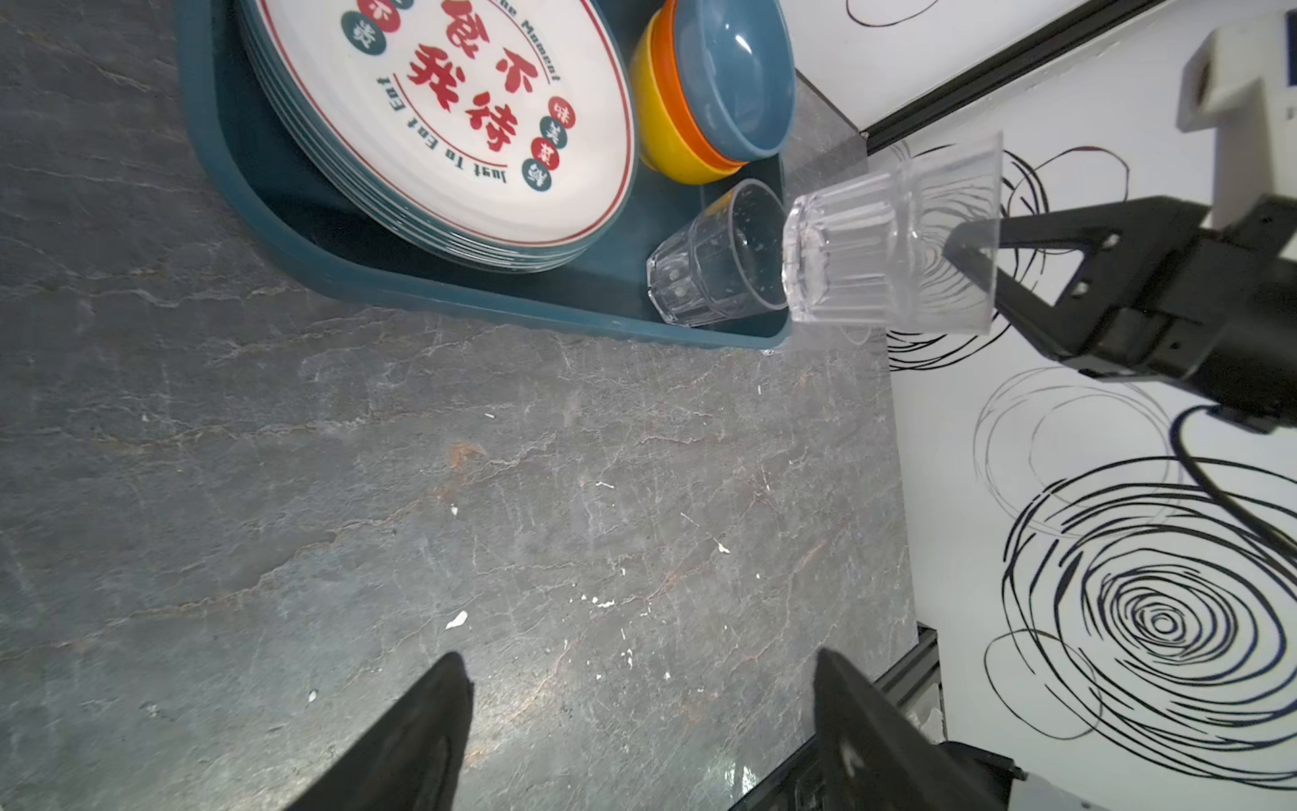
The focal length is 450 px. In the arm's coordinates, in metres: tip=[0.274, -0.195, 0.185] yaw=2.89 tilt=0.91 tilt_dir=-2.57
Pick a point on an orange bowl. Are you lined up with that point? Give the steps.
Orange bowl: pixel (659, 69)
Where the gripper would land if lowered vertically: (401, 568)
Gap right in the picture ≈ 0.114 m
Gap up in the picture ≈ 0.286 m
Picture right, in the arm's axes = (cos(yaw), sin(yaw)) = (cos(2.89), sin(2.89)) = (-0.969, 0.249)
Picture up, in the arm's axes = (-sin(yaw), cos(yaw)) = (-0.249, -0.969)
Move = gap right · picture right + gap up · picture up = 0.114 · (-0.969, 0.249) + 0.286 · (-0.249, -0.969) = (-0.182, -0.249) m
Target = tip + move = (0.274, -0.195) + (-0.182, -0.249) = (0.092, -0.444) m
Distance to move = √((-0.182)² + (-0.249)²) = 0.308 m
Lined up (within 0.02 m)? 0.308 ≥ 0.02, so no
